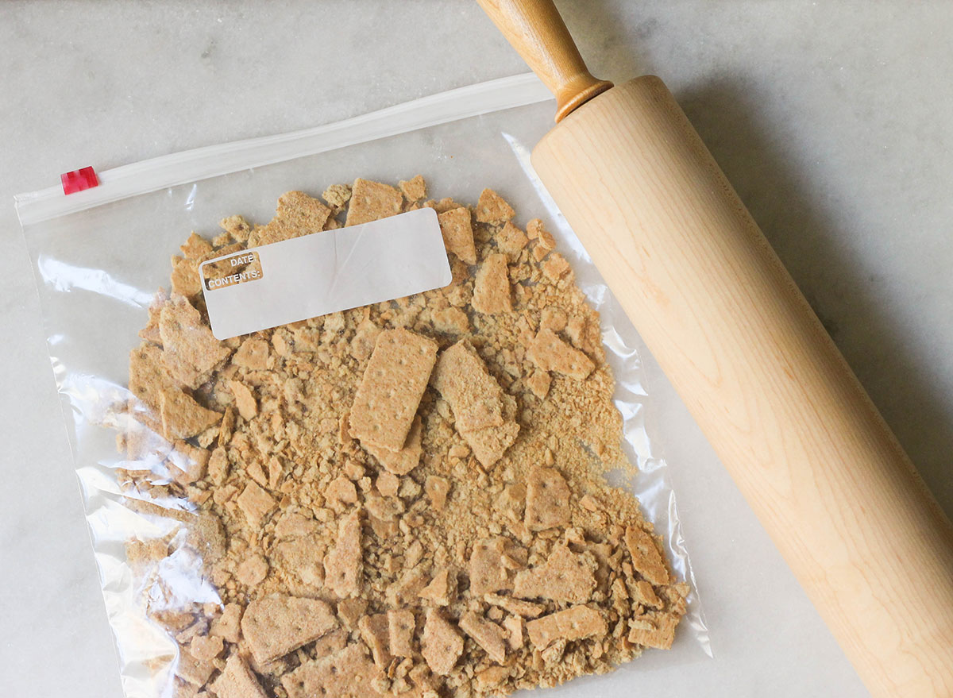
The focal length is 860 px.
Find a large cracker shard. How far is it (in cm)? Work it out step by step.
Pixel: (476, 402)
Edge pixels: (449, 347), (501, 456)
Span in pixels = √((501 − 449)² + (456 − 347)²) = 121 px
Actual span ≈ 5.8 cm
Distance = focal length × actual span / span in pixels = 860 × 5.8 / 121 = 41.2 cm
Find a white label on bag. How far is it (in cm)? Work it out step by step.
Pixel: (325, 273)
Edge pixels: (205, 302), (443, 246)
Span in pixels = √((443 − 205)² + (302 − 246)²) = 244 px
Actual span ≈ 12.0 cm
Distance = focal length × actual span / span in pixels = 860 × 12.0 / 244 = 42.3 cm
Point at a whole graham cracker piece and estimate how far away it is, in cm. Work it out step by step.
Pixel: (391, 388)
Edge pixels: (372, 445), (413, 333)
Span in pixels = √((413 − 372)² + (445 − 333)²) = 119 px
Actual span ≈ 5.7 cm
Distance = focal length × actual span / span in pixels = 860 × 5.7 / 119 = 41.2 cm
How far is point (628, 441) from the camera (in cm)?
42.7
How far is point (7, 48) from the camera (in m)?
0.452
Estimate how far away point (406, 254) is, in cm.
42.3
